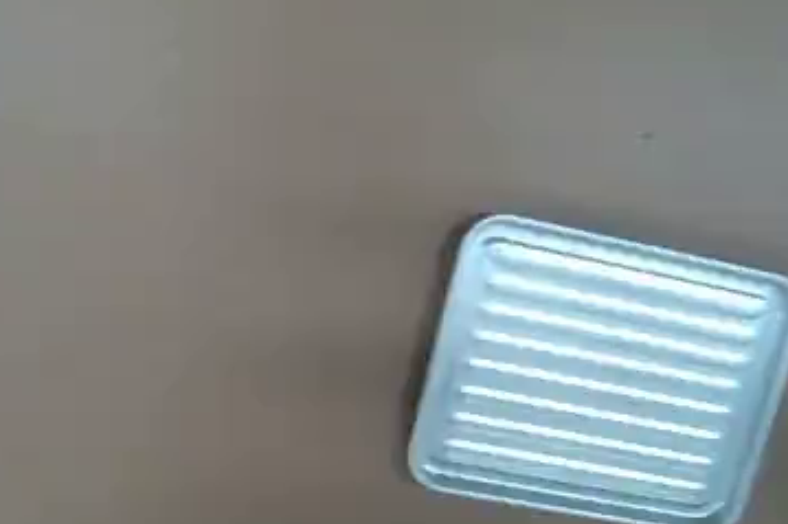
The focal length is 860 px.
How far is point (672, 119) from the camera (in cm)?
57.5
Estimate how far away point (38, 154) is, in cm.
54.3
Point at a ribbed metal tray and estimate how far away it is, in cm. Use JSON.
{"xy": [609, 371], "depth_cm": 60.2}
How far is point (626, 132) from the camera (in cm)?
57.4
